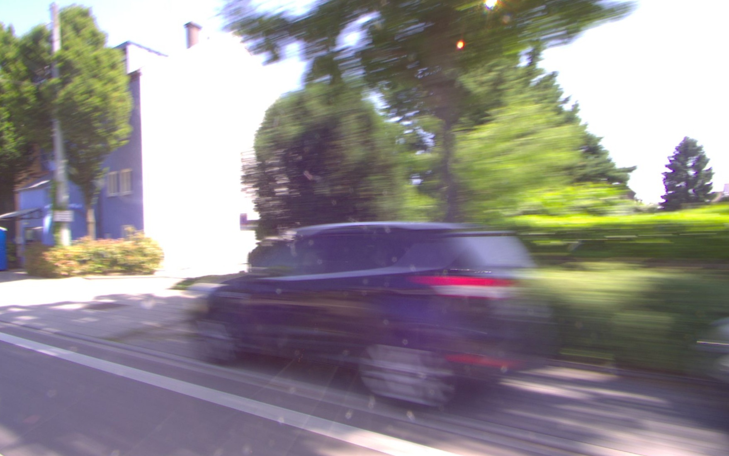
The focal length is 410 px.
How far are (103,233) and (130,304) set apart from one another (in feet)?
47.7

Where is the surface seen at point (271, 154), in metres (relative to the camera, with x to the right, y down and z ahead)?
(-2.68, -2.02, 11.74)

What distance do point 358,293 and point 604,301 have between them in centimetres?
356

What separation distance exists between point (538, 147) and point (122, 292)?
39.1 ft

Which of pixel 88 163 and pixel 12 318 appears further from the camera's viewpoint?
pixel 88 163

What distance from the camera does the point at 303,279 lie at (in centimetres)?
443

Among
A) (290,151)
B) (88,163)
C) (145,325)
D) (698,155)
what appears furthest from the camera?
(698,155)

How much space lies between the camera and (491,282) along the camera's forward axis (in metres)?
3.56

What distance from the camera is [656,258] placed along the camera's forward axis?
8.29 metres

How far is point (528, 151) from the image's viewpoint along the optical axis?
9.82 meters

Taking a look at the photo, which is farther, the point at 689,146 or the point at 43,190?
the point at 689,146

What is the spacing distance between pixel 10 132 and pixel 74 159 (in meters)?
7.59

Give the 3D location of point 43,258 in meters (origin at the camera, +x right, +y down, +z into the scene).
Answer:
(-13.20, 1.20, 16.30)

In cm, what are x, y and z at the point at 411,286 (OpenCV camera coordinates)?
(42, 49, 360)

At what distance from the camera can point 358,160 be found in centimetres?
1208

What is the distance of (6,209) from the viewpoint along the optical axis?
23.5 metres

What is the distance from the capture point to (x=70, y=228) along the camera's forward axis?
20.2 meters

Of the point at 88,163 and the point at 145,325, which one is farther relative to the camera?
the point at 88,163

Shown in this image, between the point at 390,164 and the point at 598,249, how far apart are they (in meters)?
6.38

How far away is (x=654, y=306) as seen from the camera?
5148 millimetres

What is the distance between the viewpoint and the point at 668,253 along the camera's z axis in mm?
8210

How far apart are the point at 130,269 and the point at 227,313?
16.9m

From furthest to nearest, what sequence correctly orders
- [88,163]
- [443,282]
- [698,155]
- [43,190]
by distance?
[698,155]
[43,190]
[88,163]
[443,282]
